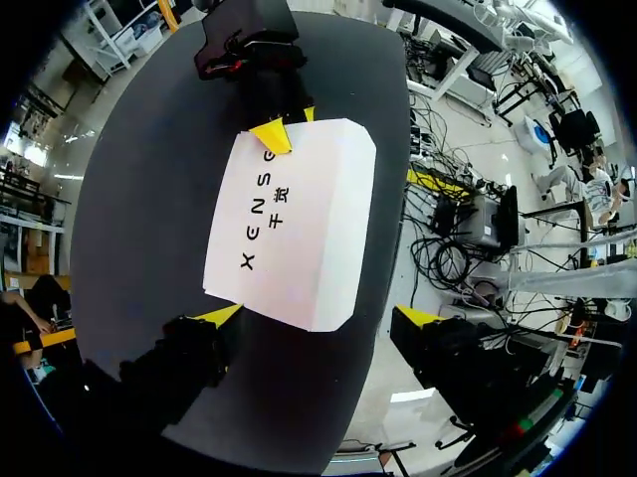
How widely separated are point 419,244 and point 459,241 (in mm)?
243

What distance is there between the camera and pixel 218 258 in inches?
8.03

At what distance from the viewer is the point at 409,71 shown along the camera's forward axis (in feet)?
3.684

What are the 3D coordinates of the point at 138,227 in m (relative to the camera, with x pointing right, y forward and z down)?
(-0.290, 0.244, -0.010)

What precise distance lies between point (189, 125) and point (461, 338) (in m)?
0.404

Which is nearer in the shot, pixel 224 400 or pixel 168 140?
pixel 224 400

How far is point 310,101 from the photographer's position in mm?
192

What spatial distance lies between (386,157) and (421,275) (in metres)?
0.826

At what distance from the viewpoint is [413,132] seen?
1.066 metres

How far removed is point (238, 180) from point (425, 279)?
3.218 ft

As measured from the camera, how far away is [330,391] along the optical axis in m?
0.239

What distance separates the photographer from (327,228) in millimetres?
164

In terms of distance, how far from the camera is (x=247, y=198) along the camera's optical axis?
20.0cm

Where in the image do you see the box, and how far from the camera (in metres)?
[294,224], 0.175 metres

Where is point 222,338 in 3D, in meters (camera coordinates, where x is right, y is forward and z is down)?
(-0.040, 0.072, 0.043)

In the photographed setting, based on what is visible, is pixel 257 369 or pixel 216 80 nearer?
pixel 257 369

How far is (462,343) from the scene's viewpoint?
6.2 centimetres
